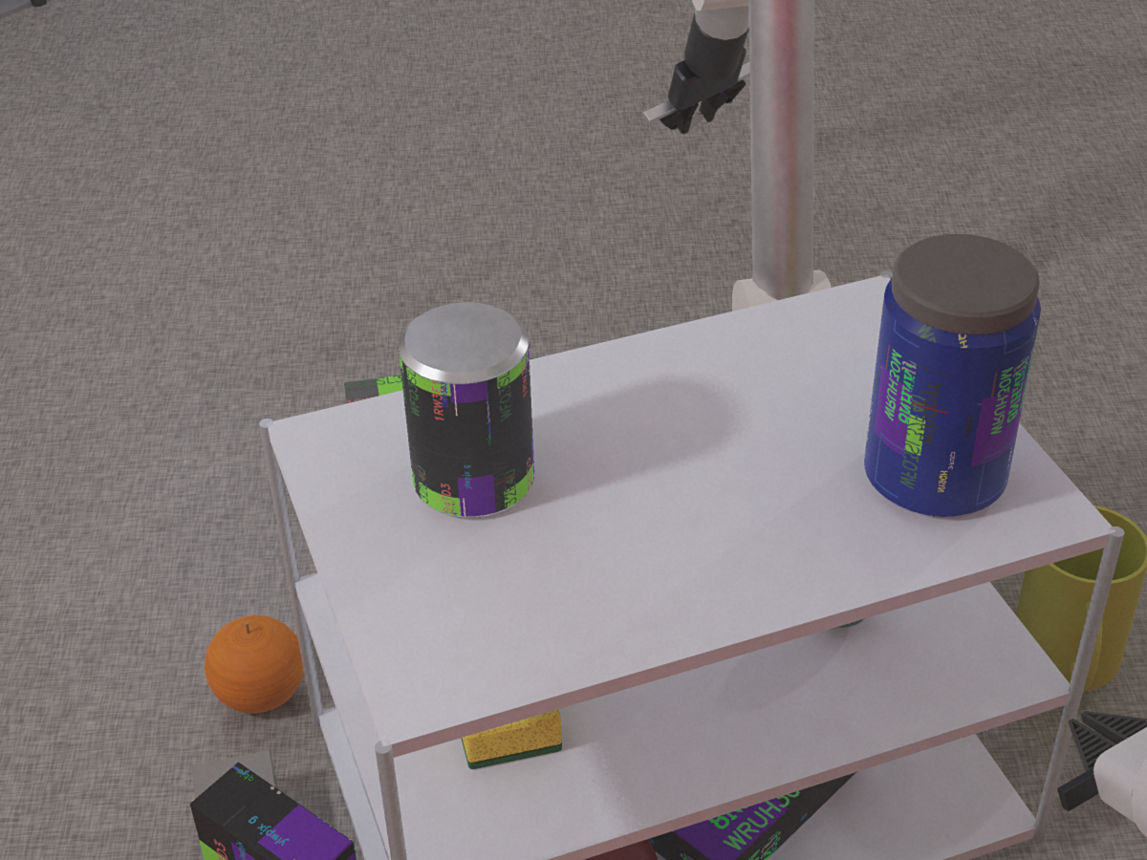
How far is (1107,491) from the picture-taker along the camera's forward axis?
144.9cm

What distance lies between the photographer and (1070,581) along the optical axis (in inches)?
47.82

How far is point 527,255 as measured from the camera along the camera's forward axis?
5.695ft

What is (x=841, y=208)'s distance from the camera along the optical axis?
179.1 centimetres

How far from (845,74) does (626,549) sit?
1169 millimetres

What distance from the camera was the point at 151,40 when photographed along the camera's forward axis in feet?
6.92

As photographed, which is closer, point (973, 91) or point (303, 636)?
point (303, 636)

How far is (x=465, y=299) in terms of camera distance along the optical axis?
5.510ft

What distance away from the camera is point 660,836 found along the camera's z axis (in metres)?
1.15

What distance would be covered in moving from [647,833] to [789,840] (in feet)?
0.63

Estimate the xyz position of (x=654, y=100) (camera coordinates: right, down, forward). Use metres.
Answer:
(0.093, -0.381, 1.972)

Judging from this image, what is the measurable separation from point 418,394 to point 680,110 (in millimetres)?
802

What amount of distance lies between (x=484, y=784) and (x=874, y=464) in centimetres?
30.4

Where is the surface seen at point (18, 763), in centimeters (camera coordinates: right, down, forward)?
(-40.6, 24.4, 124.8)

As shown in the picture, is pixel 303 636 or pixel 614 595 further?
pixel 303 636

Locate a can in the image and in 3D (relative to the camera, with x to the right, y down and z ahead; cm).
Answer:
(468, 408), at (-5.9, -1.2, 95.4)

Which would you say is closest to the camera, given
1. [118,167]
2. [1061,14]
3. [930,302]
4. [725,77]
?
[930,302]

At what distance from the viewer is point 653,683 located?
43.14 inches
